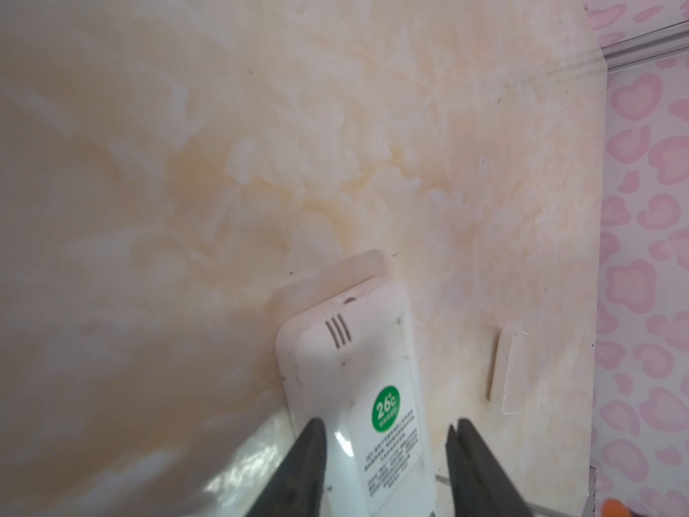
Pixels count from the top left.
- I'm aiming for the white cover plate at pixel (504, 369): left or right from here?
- For alignment with the white cover plate at pixel (504, 369), the direction of travel is right.
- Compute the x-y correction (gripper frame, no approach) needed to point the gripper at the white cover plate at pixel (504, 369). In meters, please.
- Aligning the claw with the white cover plate at pixel (504, 369) in the gripper's frame takes 0.08 m to the right and 0.08 m down.
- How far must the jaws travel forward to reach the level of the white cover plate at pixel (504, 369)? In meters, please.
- The along-axis distance from the fingertips to the white cover plate at pixel (504, 369) works out to 0.10 m.
